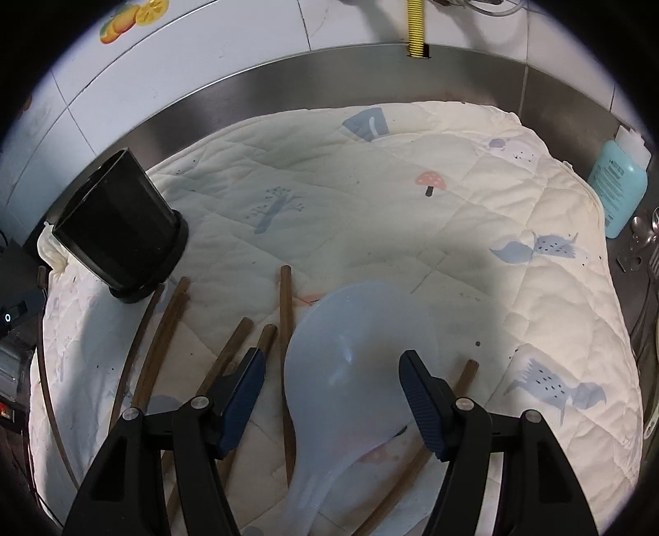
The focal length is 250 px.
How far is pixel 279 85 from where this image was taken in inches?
8.11

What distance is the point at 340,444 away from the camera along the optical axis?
10.6 cm

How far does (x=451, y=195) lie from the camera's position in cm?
18.1

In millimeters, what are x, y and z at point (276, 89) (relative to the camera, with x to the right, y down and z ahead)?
(-59, -211, 210)

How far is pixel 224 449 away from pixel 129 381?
15.7 cm

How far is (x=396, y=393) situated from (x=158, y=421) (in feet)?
0.353

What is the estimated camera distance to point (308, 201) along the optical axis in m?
0.204

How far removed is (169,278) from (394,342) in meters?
0.193

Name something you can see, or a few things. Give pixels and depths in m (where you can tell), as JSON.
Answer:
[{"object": "blue bottle", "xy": [618, 186]}, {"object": "pale translucent rice paddle", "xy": [350, 351], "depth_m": 0.127}, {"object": "loose chopsticks", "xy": [284, 330], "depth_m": 0.144}]

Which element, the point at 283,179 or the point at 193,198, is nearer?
the point at 283,179

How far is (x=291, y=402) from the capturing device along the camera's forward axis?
0.390 feet

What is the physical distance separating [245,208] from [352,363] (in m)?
0.171

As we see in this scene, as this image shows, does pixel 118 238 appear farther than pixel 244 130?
No

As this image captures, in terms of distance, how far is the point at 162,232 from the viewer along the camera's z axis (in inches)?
7.34

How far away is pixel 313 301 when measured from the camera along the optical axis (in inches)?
6.14

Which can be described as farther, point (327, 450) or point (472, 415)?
point (327, 450)

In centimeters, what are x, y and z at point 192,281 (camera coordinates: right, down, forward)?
(-11.3, -0.2, 18.5)

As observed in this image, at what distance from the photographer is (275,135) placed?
23.4cm
